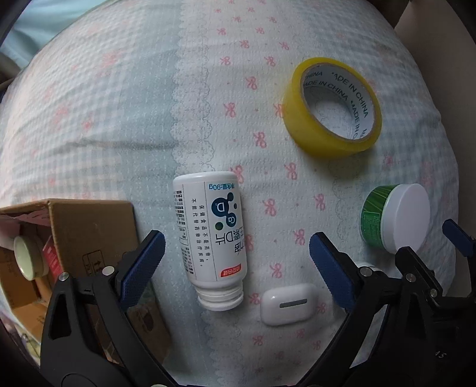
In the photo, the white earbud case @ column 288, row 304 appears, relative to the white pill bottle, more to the right.
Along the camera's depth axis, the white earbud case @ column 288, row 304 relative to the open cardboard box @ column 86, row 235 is farther.
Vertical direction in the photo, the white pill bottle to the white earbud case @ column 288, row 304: down.
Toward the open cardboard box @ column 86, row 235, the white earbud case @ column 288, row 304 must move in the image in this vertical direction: up.
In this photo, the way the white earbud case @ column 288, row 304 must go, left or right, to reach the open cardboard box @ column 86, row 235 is left.
